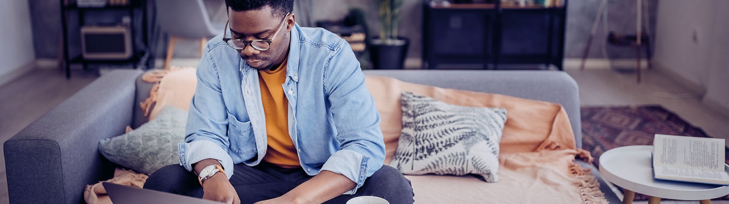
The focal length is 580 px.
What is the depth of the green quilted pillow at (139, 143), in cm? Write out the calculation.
Edge pixels: (103, 156), (188, 112)
Real size ≈ 30.8 cm
Size in the image = √((188 − 103)² + (156 − 112)²) = 96 px
Depth = focal length × real size / size in the image = 580 × 30.8 / 96 = 186.1 cm
